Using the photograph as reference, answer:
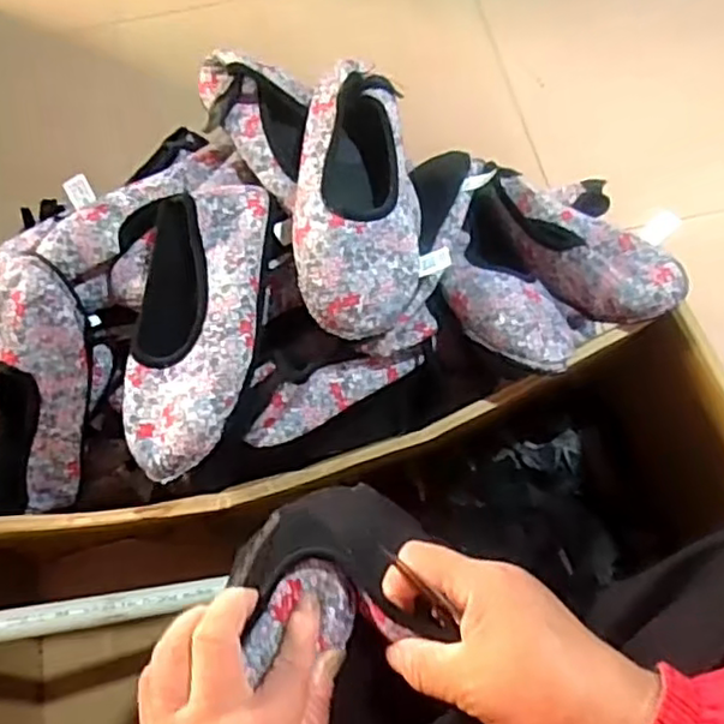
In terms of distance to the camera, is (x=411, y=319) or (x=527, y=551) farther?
(x=527, y=551)

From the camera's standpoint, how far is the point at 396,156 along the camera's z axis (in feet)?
2.08

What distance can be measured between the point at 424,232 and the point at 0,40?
0.99 meters

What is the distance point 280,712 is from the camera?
0.34 m

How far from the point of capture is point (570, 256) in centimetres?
67.3

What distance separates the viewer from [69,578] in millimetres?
861

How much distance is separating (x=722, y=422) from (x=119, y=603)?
0.54 metres

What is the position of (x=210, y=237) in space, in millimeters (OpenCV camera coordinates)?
(-127, -105, 635)

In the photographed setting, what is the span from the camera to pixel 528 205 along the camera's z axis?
0.75 meters

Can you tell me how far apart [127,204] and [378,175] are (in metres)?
0.23

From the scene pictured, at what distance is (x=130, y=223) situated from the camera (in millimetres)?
674

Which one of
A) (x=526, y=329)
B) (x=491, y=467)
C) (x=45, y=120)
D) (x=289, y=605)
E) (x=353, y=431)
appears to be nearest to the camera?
(x=289, y=605)

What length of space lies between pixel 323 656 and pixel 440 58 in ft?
3.49

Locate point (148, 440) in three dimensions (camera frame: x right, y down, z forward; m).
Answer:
(-0.161, 0.059, 0.570)

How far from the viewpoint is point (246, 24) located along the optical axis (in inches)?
52.26

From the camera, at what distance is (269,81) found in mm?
678

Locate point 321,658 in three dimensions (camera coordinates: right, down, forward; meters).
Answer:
(-0.020, 0.148, 0.381)

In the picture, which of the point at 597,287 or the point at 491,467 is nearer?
the point at 597,287

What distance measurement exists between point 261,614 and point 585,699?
6.39 inches

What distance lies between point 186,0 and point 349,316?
103.0 cm

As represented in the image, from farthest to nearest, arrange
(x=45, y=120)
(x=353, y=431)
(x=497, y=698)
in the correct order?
1. (x=45, y=120)
2. (x=353, y=431)
3. (x=497, y=698)

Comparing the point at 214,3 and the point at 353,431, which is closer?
the point at 353,431

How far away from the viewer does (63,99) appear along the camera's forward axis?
1270mm
